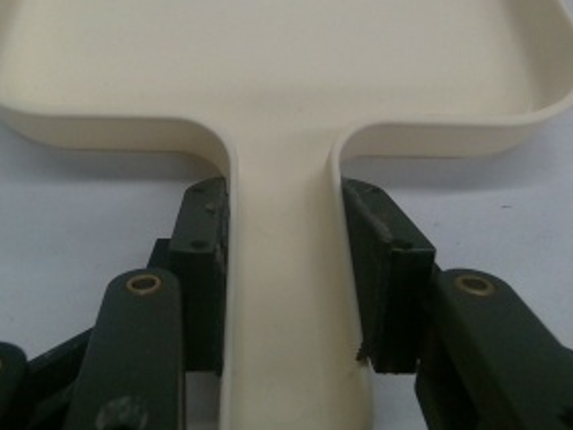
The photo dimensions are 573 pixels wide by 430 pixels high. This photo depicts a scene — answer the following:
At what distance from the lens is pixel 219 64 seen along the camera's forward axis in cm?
13.0

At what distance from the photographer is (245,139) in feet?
0.372

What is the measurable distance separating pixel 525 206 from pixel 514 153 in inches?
0.64

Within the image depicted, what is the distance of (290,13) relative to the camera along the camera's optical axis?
149 millimetres

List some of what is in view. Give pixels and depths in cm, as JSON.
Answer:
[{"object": "dustpan", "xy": [284, 58], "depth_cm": 13.5}]

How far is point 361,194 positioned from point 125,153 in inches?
2.30

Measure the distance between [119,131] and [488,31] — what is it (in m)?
0.120

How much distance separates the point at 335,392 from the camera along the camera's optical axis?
0.088 metres

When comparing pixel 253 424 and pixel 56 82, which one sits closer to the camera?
pixel 253 424

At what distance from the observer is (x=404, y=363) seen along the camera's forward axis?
0.079 metres

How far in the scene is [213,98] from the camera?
0.398 feet

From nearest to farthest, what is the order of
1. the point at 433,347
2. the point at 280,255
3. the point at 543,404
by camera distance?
the point at 543,404 → the point at 433,347 → the point at 280,255

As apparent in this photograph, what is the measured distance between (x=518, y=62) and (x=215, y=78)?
0.300 ft

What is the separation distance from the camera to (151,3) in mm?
144

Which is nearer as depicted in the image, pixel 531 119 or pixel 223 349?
pixel 223 349

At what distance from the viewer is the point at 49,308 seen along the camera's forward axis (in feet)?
0.320

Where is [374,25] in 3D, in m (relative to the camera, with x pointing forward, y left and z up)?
(0.148, -0.028, 0.062)

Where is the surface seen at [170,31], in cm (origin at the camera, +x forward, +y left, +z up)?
(13.7, 3.7, 5.9)
